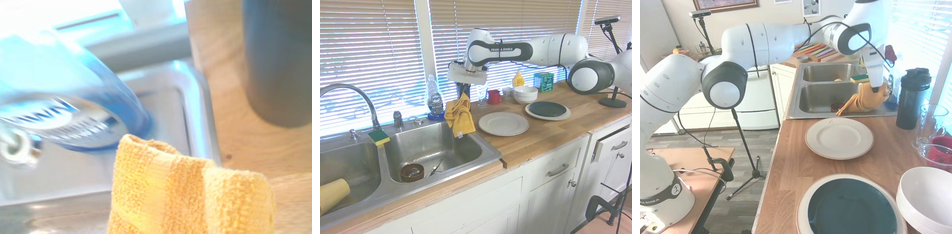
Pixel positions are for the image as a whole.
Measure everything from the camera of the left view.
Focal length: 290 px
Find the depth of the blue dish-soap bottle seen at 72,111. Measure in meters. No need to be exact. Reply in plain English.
That's 0.20 m.
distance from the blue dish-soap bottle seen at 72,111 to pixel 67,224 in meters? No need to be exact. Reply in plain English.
About 0.17 m apart.
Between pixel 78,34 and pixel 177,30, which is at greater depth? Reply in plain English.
That's pixel 78,34.
